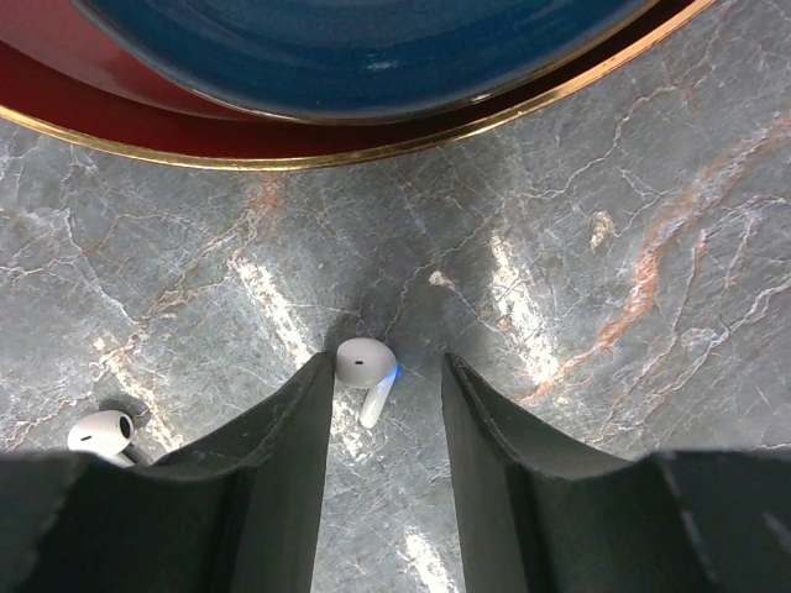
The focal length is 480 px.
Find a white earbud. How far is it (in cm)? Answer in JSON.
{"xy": [103, 433], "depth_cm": 15.5}
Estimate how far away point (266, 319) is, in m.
0.150
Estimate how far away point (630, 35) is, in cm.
9.6
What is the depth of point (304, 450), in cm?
9.8
